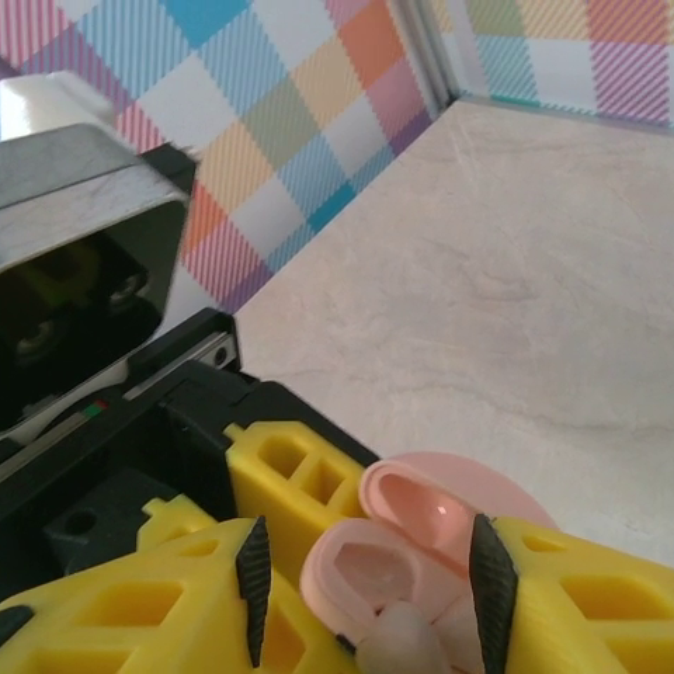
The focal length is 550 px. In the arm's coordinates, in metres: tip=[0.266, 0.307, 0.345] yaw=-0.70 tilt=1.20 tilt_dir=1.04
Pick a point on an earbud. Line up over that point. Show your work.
Earbud: pixel (402, 648)
Going straight down, the gripper lands at: (409, 581)
Offset right in the image ~ 0.000 m
Offset up in the image ~ -0.013 m
Image right, in the arm's axes = (cos(yaw), sin(yaw)) = (cos(-0.70), sin(-0.70)) = (0.765, -0.644)
Image up, in the arm's axes = (-sin(yaw), cos(yaw)) = (0.644, 0.765)
Move = offset right * image right + offset up * image up = 0.000 * (0.765, -0.644) + (-0.013) * (0.644, 0.765) = (-0.008, -0.010) m
Target = tip + move = (0.266, 0.307) + (-0.008, -0.010) = (0.258, 0.297) m
Length of the move = sqrt((-0.008)**2 + (-0.010)**2) = 0.013 m
Lined up already (within 0.02 m)? 0.013 < 0.02, so yes
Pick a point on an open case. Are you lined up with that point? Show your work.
Open case: pixel (428, 506)
Going straight down, the gripper lands at: (409, 581)
Offset right in the image ~ 0.006 m
Offset up in the image ~ 0.014 m
Image right, in the arm's axes = (cos(yaw), sin(yaw)) = (cos(-0.70), sin(-0.70)) = (0.765, -0.644)
Image up, in the arm's axes = (-sin(yaw), cos(yaw)) = (0.644, 0.765)
Move = offset right * image right + offset up * image up = 0.006 * (0.765, -0.644) + 0.014 * (0.644, 0.765) = (0.014, 0.007) m
Target = tip + move = (0.266, 0.307) + (0.014, 0.007) = (0.280, 0.314) m
Length of the move = sqrt(0.014**2 + 0.007**2) = 0.016 m
Lined up (within 0.02 m)? 0.016 < 0.02, so yes
